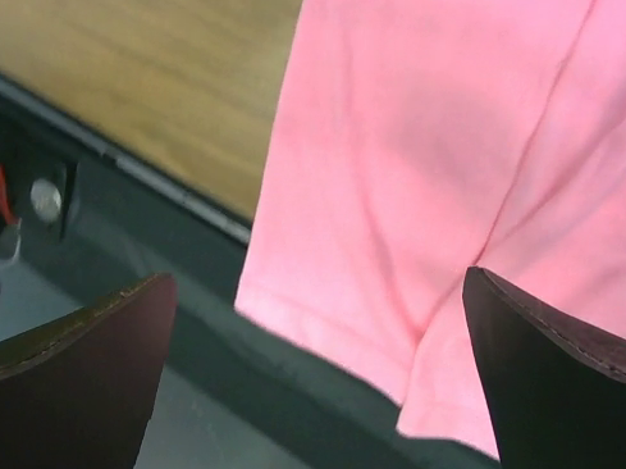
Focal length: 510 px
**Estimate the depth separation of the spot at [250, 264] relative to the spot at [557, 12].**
4.6 inches

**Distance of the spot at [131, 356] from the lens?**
4.8 inches

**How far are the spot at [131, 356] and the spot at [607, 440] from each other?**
3.9 inches

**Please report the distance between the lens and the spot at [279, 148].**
10.7 inches

